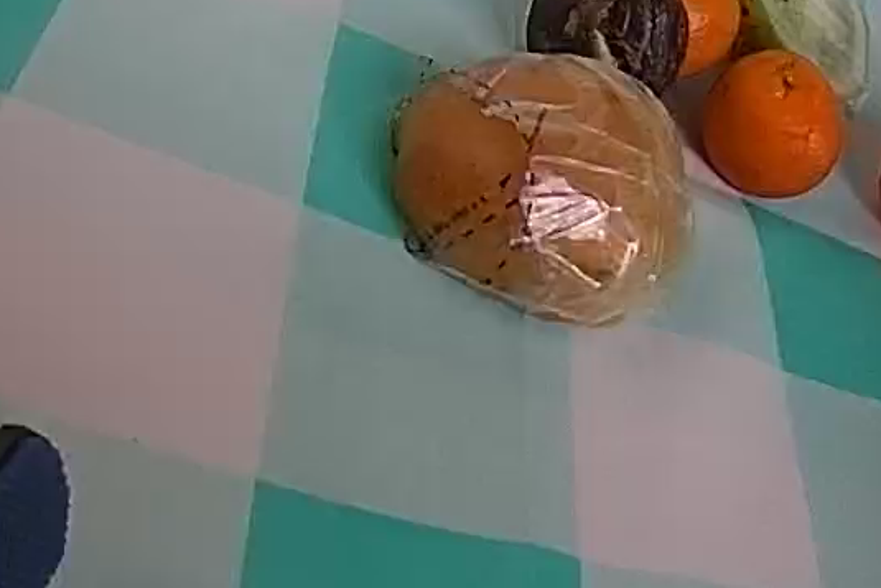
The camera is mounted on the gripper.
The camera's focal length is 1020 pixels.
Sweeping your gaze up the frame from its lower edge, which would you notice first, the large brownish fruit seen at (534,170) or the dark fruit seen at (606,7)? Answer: the large brownish fruit
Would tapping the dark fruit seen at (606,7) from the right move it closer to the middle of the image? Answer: yes
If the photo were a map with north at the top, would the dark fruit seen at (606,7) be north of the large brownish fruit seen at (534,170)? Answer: yes
